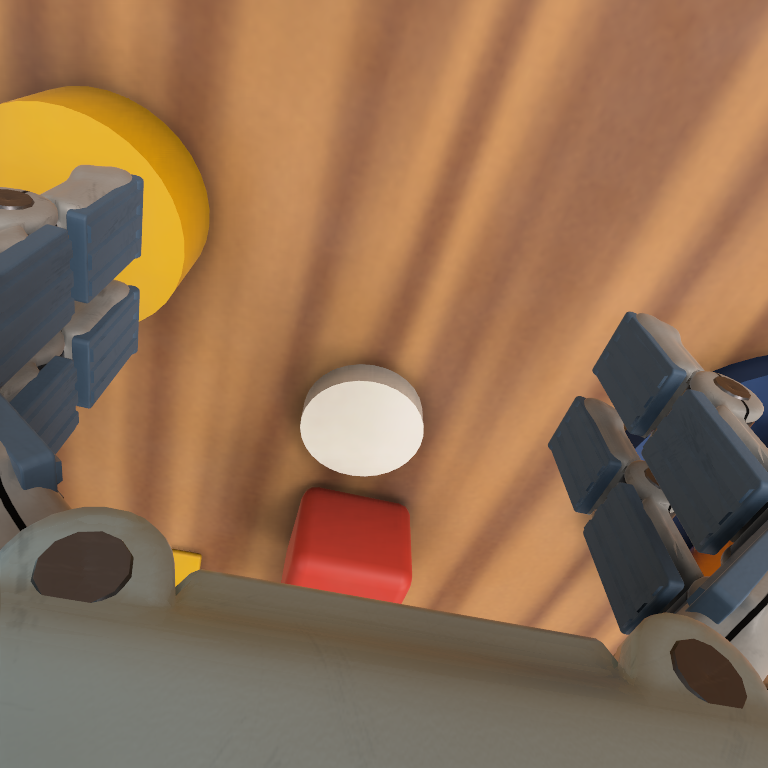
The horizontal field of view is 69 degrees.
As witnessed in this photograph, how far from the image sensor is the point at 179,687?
4.2cm

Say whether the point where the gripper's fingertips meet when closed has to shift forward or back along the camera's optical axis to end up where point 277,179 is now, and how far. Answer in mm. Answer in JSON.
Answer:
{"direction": "forward", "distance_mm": 70}

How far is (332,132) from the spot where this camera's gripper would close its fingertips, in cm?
10.1

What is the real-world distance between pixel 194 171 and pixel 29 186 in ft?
0.180

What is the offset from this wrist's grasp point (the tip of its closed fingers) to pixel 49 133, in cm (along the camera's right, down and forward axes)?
(-10.4, -6.5, 3.0)

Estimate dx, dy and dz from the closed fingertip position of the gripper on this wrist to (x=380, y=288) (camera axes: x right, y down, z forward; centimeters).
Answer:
(0.1, -2.7, 9.7)

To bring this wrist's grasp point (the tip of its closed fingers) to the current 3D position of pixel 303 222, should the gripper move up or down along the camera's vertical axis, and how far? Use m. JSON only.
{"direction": "up", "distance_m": 0.051}

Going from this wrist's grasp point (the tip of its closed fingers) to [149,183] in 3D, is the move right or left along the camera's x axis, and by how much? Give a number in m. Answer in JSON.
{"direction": "left", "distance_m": 0.076}

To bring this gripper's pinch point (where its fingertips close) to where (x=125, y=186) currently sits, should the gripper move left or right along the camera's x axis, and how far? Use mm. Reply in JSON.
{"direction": "left", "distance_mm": 53}

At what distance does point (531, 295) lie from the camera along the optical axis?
0.807 feet

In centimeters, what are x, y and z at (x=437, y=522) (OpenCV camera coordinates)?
(3.1, 8.2, 33.0)

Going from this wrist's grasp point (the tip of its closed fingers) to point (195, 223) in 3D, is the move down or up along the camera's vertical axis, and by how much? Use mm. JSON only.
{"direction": "up", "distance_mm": 45}

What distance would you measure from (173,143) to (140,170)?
2.7 centimetres

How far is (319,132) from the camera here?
209 mm

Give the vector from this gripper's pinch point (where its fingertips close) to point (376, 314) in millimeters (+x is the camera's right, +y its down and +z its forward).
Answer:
(-1, -17, 104)

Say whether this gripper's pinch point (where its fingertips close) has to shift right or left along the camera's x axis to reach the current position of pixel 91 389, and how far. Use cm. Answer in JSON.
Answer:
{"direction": "left", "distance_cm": 6.4}

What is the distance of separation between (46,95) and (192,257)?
0.067m

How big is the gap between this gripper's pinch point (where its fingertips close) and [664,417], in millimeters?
72

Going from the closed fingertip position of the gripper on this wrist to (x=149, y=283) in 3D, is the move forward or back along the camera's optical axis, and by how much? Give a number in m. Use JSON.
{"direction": "forward", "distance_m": 0.059}

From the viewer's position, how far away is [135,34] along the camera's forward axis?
191mm
